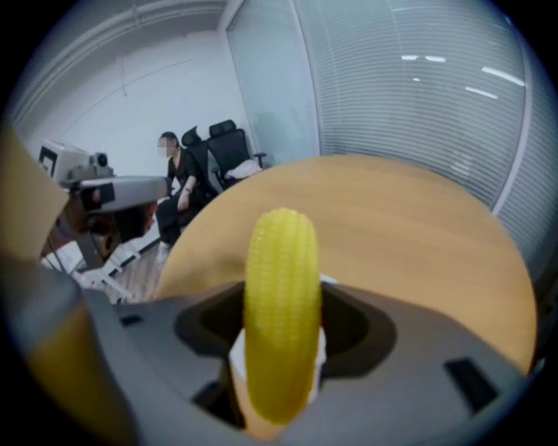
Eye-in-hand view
Question: depth from camera for the point at (x=207, y=147)
No need to be exact.
Answer: 117 centimeters

Question: Give a pixel on a corn cob, and its distance along the optical axis in centimetres.
Answer: (x=282, y=260), 8 centimeters

Question: Tell me which of the point at (x=208, y=107) and the point at (x=258, y=341) is more distant from the lens.
Answer: The point at (x=208, y=107)

